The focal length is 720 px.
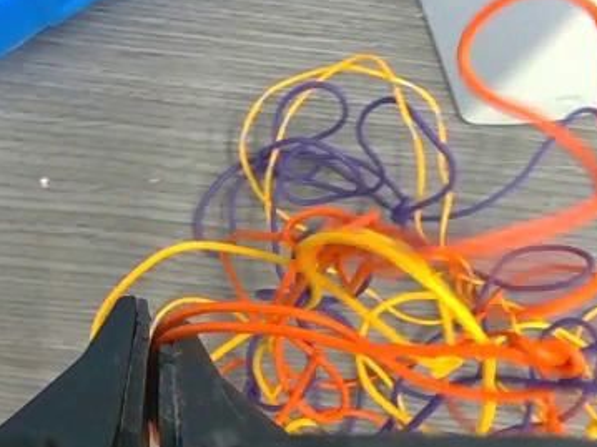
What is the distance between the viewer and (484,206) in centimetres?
26.3

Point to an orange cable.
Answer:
(263, 326)

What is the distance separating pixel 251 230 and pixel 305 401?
0.192 feet

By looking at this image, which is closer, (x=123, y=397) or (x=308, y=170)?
(x=123, y=397)

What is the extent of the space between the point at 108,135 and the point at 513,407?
162 millimetres

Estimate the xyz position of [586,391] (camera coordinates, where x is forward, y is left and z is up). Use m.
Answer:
(0.251, -0.092, -0.055)

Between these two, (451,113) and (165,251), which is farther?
(451,113)

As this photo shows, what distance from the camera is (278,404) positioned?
0.760ft

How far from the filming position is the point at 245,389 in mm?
231

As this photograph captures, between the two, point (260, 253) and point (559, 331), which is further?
point (559, 331)

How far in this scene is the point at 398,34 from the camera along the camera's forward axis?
0.888ft

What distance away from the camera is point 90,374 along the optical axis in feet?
0.330

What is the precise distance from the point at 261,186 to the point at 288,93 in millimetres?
35

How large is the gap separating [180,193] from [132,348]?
5.24 inches

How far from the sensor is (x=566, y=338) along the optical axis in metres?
0.256

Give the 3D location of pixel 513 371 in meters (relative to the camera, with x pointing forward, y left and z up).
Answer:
(0.252, -0.070, -0.049)

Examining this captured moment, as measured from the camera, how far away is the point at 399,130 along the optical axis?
0.263 meters

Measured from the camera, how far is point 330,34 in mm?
265
